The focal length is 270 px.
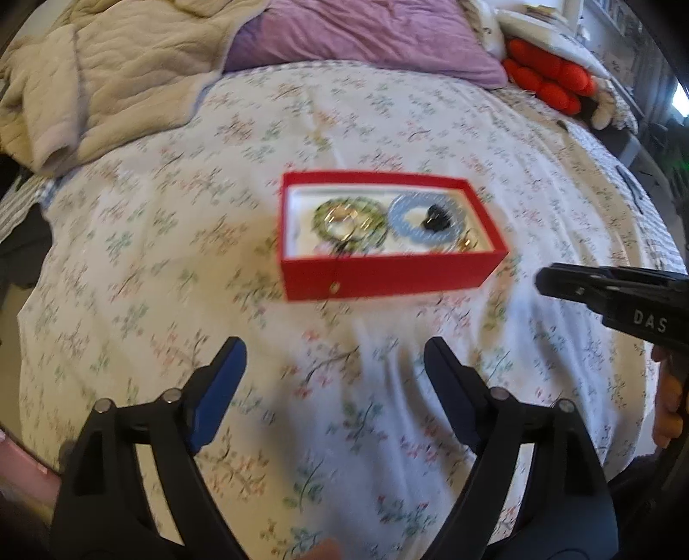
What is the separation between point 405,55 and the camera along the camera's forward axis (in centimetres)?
47.8

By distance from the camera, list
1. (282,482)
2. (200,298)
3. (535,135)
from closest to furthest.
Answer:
(282,482) < (200,298) < (535,135)

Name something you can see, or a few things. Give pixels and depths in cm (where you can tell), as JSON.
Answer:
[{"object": "green bead bracelet", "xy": [349, 218]}, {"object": "red jewelry box", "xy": [388, 276], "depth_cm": 19.0}, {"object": "pale blue bead bracelet", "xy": [424, 220]}]

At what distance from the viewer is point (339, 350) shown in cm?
19.0

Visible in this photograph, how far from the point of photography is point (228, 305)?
0.201 meters

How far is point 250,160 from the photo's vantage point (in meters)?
0.293

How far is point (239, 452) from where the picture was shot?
143 mm

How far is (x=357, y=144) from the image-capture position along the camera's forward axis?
0.324m

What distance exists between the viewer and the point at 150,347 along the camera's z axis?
7.09 inches

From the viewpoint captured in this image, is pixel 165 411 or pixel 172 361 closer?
pixel 165 411

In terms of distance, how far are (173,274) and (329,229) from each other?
15.1 cm

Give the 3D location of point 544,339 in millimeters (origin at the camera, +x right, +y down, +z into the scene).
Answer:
(211, 67, 196)

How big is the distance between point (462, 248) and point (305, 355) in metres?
0.155

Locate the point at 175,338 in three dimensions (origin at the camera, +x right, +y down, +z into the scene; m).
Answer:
(-0.129, 0.055, 0.186)

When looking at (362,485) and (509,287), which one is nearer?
(362,485)

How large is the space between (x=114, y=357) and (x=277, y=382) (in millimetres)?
161

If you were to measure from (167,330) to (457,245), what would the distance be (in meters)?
0.258

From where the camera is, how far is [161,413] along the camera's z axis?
0.061 meters
